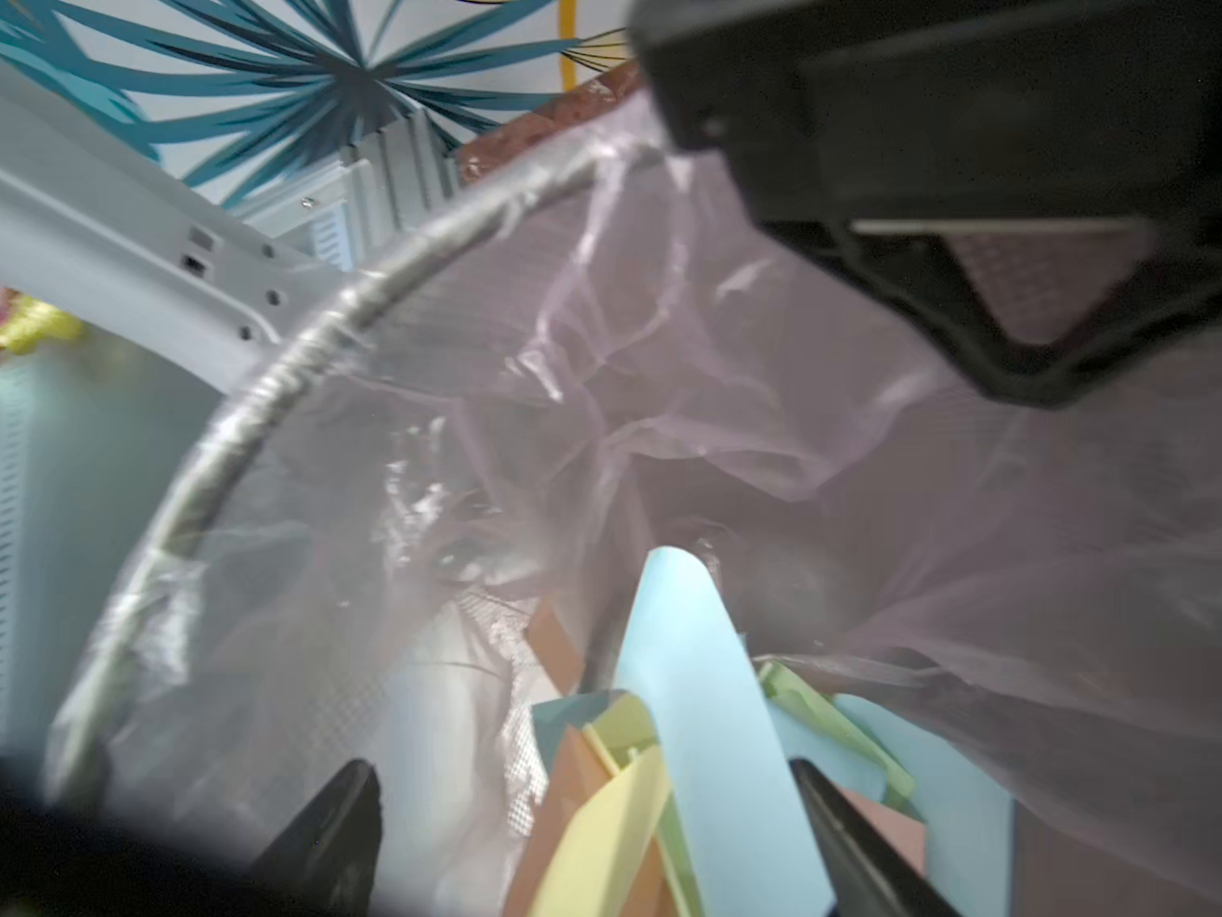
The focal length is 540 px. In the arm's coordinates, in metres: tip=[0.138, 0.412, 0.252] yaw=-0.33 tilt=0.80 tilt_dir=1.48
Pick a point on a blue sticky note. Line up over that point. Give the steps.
Blue sticky note: pixel (961, 802)
Spot straight below the gripper: (673, 702)
Offset right in the image ~ 0.102 m
Offset up in the image ~ -0.020 m
Image right, in the arm's axes = (cos(yaw), sin(yaw)) = (cos(-0.33), sin(-0.33)) = (0.946, -0.324)
Image up, in the arm's axes = (-sin(yaw), cos(yaw)) = (0.324, 0.946)
Move = offset right * image right + offset up * image up = 0.102 * (0.946, -0.324) + (-0.020) * (0.324, 0.946) = (0.090, -0.052) m
New position = tip + move = (0.138, 0.412) + (0.090, -0.052) = (0.228, 0.360) m
Length of the move = sqrt(0.090**2 + (-0.052)**2) = 0.104 m
Lined up already (within 0.02 m)? 0.104 >= 0.02, so no
